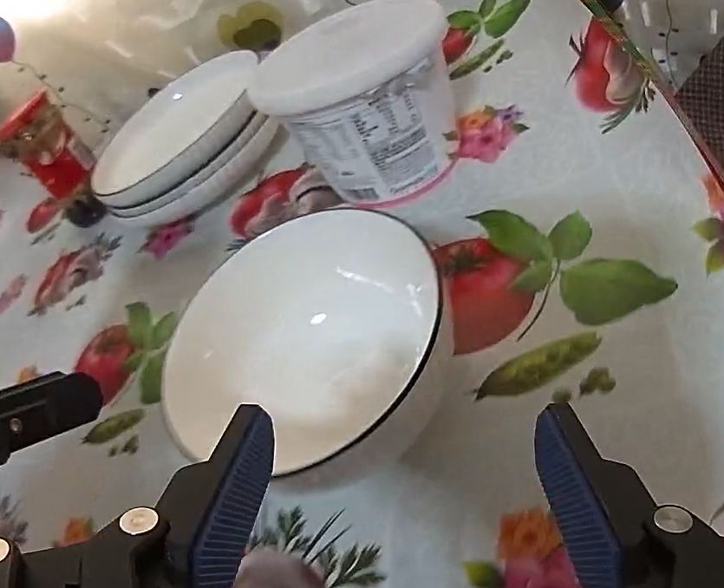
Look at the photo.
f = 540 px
- Can you tell if pixel (10, 515) is more than 10cm away from the camera?
A) No
B) Yes
- B)
- More than 10cm between the camera and pixel (551, 224)?
A) Yes
B) No
- A)
- depth of pixel (93, 107)
A) 92.4cm
B) 56.7cm
- B)
- From the camera, how far is pixel (362, 70)?
A) 44.4cm
B) 23.5cm
- B)
- the depth at pixel (29, 148)?
A) 87.2cm
B) 40.9cm
- B)
- Based on this photo, what's the distance between pixel (452, 176) and pixel (10, 515)?
A) 7.9cm
B) 81.4cm
C) 17.2cm
D) 37.4cm
- D)
- How far away from the viewer does pixel (35, 284) sit?
A) 75.9cm
B) 46.7cm
- B)
- Give me the depth of pixel (452, 176).
A) 15.4cm
B) 42.8cm
C) 30.4cm
D) 21.6cm
- C)
